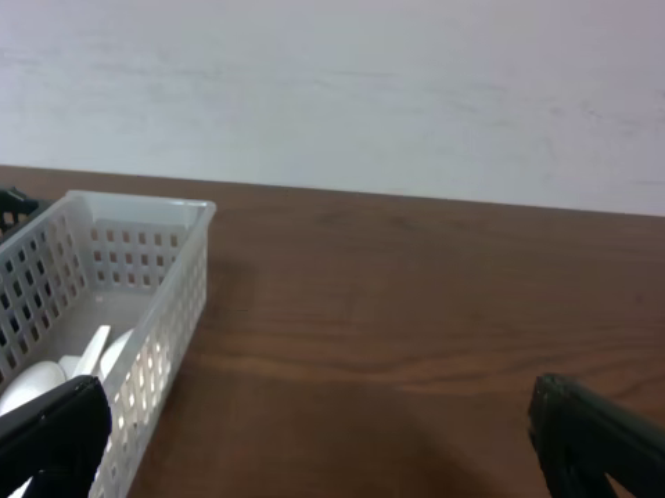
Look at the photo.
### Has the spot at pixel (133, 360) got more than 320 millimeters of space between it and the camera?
no

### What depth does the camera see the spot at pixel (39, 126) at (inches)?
22.7 inches

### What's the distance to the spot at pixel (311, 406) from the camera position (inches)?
12.0 inches

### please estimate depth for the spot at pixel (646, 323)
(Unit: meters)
0.426 meters

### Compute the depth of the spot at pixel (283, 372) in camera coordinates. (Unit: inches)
12.9 inches

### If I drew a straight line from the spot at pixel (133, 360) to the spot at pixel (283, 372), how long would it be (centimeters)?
13.4 centimeters

